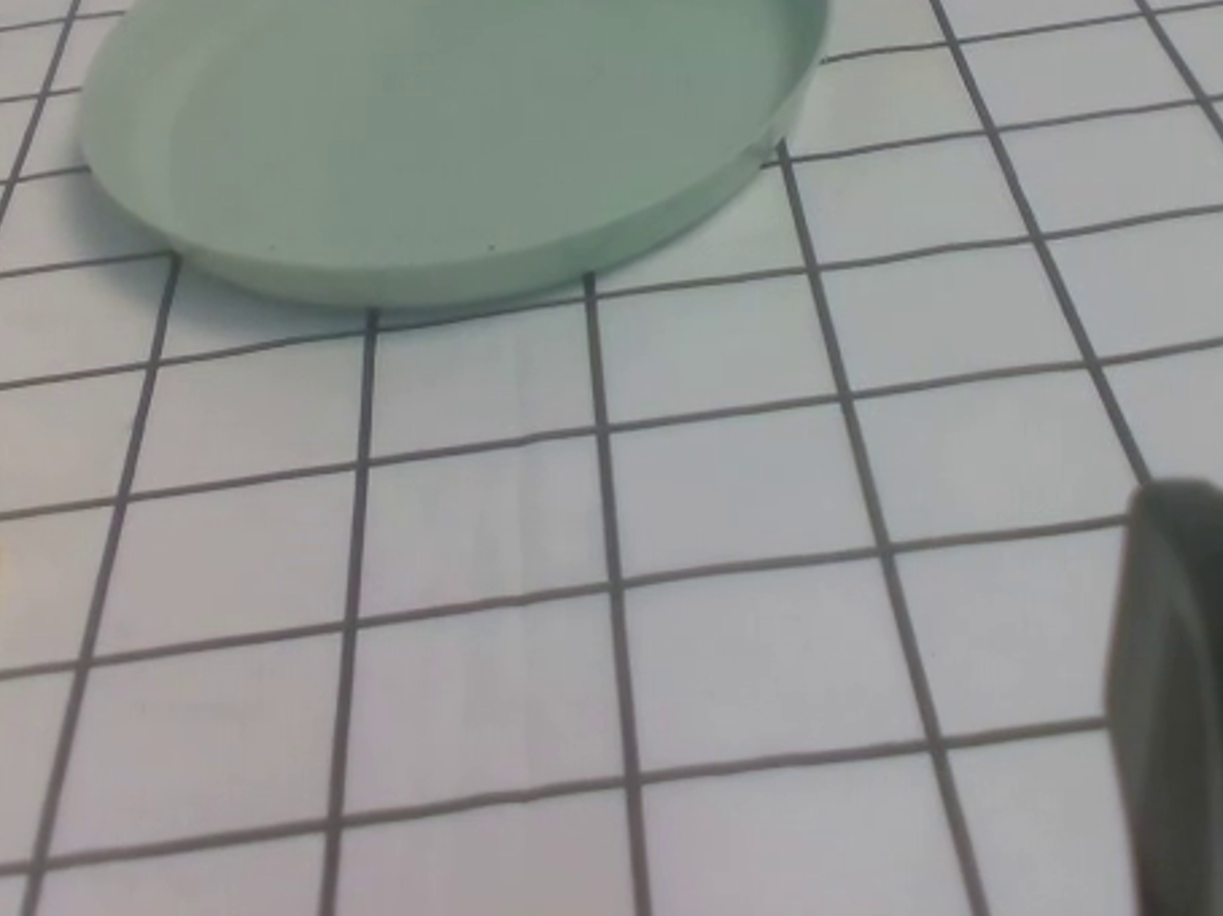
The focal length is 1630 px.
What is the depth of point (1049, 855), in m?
0.258
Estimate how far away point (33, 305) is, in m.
0.386
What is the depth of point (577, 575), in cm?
30.9
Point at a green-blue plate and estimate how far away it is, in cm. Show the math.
Pixel: (445, 82)
Edges: (78, 143), (829, 30)
Size in the image = sqrt((829 - 78)**2 + (143 - 30)**2) = 759 px
True size ~ 18.6 cm
Distance from the camera = focal length * true size / size in the image = 1630 * 18.6 / 759 = 39.9 cm
